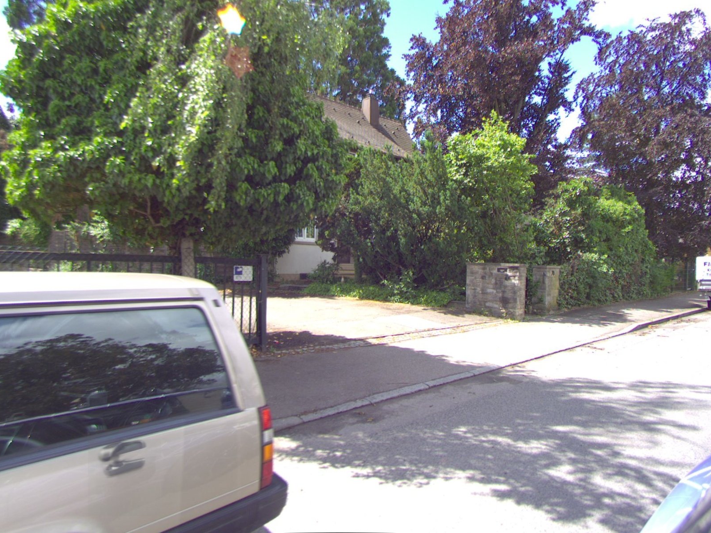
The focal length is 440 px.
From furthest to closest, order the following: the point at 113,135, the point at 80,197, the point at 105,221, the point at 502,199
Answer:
the point at 502,199, the point at 105,221, the point at 80,197, the point at 113,135

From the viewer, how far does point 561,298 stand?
1275 centimetres

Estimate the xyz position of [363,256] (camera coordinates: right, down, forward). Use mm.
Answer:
(262, -297, 14540)

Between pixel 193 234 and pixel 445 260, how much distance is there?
814 cm

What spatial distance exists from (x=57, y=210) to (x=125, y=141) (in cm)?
190

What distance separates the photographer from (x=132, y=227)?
5971 mm

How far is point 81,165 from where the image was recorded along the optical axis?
452 centimetres

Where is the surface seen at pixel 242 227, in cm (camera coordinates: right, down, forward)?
(-158, -53, 615)

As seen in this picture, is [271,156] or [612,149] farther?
[612,149]

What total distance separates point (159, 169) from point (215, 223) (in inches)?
68.4

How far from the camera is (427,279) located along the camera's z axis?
13840mm

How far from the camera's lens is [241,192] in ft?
16.2

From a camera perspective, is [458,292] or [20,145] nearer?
[20,145]

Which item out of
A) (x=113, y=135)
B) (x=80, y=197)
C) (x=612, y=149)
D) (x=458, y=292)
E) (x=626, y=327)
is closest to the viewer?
(x=113, y=135)

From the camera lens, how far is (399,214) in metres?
12.4

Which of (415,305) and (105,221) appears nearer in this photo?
(105,221)

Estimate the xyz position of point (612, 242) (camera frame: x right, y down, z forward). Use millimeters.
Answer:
(8614, -781, 15096)

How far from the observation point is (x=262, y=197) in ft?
16.8

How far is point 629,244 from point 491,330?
9323mm

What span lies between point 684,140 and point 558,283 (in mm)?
12547

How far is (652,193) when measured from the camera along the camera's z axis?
20500 mm

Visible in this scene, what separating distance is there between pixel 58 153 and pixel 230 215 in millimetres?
2026

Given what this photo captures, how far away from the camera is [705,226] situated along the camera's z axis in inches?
809
